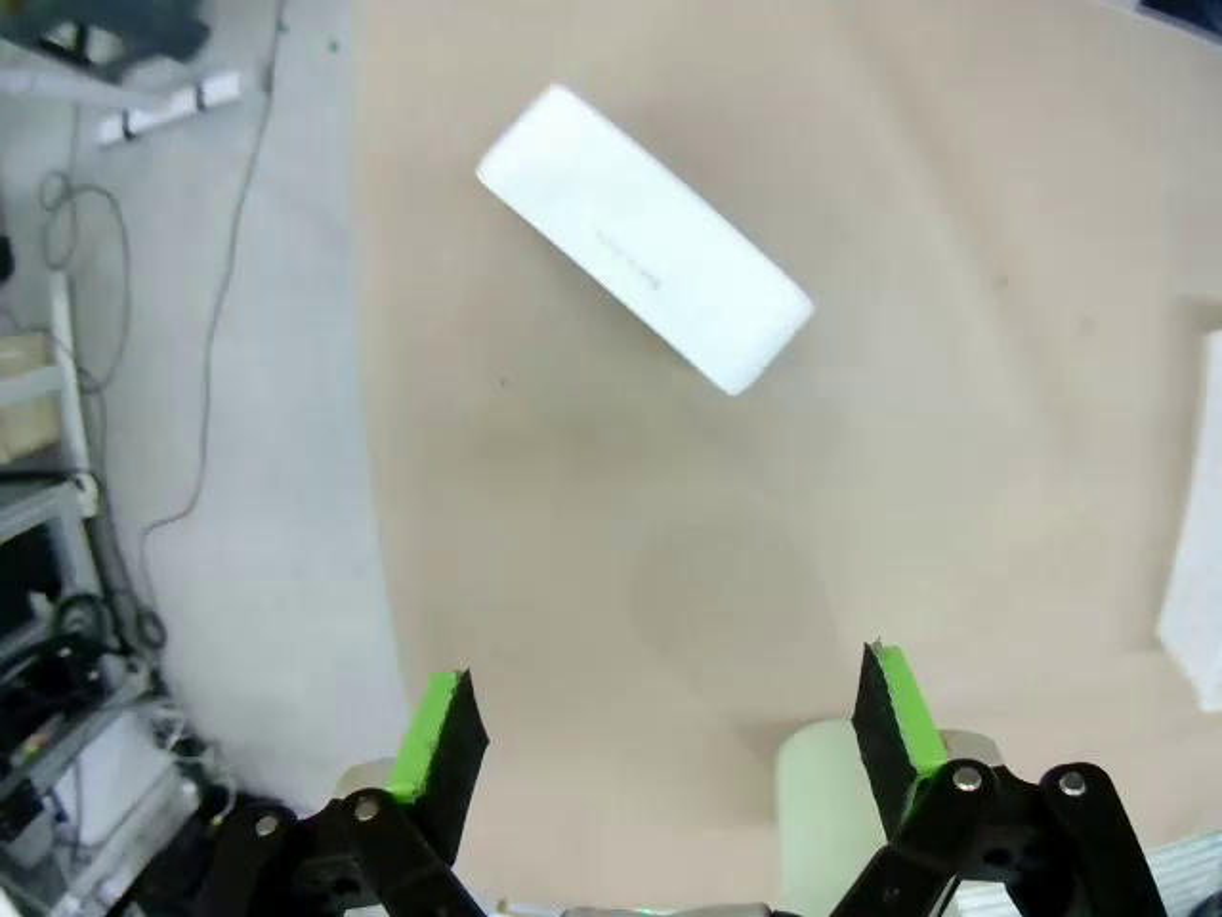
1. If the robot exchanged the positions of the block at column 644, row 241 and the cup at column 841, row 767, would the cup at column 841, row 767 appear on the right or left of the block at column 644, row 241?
Left.
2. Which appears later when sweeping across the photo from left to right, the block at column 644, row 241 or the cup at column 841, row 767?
The cup.
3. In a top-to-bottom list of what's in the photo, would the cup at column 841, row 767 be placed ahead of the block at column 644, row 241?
No.
